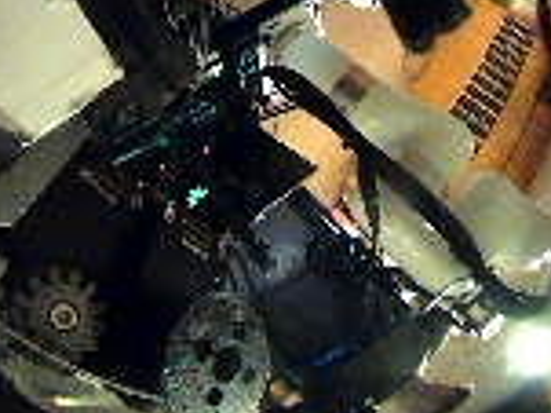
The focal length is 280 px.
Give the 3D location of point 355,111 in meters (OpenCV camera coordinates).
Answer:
(0.106, -0.112, 0.361)

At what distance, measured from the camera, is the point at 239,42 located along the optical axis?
13.48 inches

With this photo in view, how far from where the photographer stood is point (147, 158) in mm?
459

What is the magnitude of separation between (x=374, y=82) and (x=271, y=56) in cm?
16.2

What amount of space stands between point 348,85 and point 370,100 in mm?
37

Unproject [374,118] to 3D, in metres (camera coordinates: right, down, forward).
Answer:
(0.126, -0.097, 0.355)

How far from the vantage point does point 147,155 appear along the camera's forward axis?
45.0 centimetres

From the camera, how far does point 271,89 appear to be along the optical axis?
48.1 centimetres

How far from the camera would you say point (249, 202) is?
0.461 metres

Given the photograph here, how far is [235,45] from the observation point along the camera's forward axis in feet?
1.132

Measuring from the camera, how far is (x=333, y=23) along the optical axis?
1.631 m

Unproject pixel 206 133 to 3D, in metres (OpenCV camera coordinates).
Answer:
(-0.120, -0.121, 0.489)

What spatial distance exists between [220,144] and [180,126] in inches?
4.47

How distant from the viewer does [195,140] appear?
0.490 m

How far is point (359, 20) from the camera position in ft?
5.947
